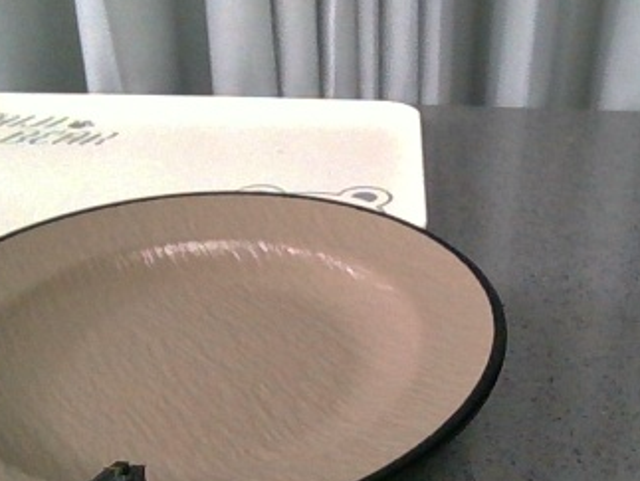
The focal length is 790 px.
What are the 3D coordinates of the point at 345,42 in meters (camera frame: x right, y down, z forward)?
(0.023, -0.168, 0.690)

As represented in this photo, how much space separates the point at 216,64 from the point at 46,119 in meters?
0.151

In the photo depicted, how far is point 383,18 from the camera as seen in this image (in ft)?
2.238

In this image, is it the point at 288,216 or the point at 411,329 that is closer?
the point at 411,329

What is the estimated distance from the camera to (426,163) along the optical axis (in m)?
0.578

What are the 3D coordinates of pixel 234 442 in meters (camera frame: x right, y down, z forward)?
(-0.029, 0.071, 0.273)

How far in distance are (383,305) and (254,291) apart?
0.193 feet

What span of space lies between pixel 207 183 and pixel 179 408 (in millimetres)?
271

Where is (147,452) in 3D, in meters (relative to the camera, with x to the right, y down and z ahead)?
(-0.058, 0.072, 0.269)

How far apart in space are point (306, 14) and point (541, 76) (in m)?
0.214

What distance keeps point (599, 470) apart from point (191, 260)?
0.197 meters

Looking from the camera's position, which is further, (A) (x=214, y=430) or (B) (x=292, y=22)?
(B) (x=292, y=22)

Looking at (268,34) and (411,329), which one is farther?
(268,34)

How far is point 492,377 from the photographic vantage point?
0.244 m

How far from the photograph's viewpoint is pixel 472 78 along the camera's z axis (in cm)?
72.5

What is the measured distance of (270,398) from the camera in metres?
0.295

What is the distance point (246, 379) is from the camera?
0.304 metres

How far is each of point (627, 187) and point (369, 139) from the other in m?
0.193

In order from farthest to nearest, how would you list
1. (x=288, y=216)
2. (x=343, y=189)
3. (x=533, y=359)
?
1. (x=343, y=189)
2. (x=288, y=216)
3. (x=533, y=359)

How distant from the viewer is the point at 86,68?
728 mm

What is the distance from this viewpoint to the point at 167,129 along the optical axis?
63.9 centimetres

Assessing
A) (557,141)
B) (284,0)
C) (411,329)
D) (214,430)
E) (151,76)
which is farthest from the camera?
(151,76)

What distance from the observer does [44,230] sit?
351mm
